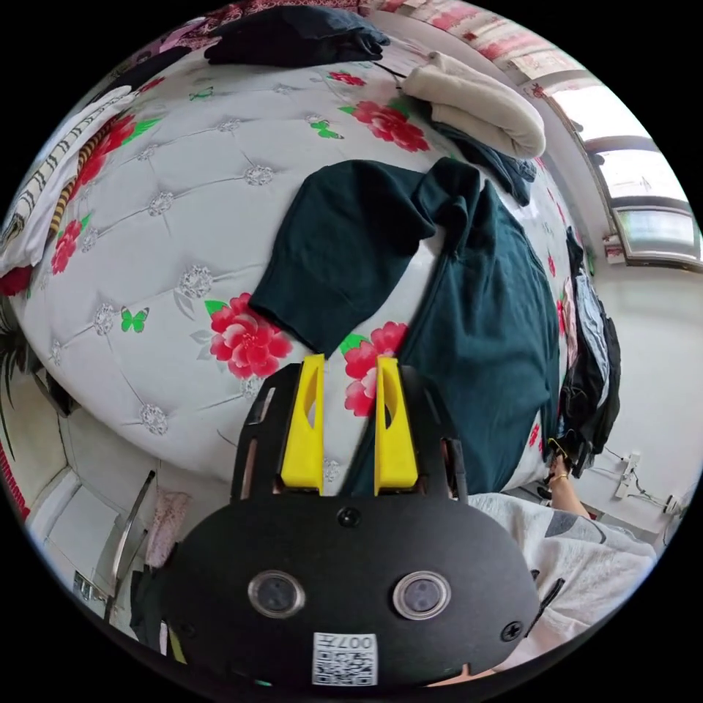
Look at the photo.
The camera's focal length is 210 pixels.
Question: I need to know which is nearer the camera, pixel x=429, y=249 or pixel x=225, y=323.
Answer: pixel x=225, y=323

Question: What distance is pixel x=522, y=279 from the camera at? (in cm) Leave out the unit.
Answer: 34.2

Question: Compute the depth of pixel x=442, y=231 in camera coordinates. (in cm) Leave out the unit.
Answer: 26.0

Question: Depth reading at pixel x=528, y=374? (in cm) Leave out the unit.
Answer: 36.2

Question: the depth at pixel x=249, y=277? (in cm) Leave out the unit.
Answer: 18.0

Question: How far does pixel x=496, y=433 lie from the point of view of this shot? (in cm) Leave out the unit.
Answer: 33.0

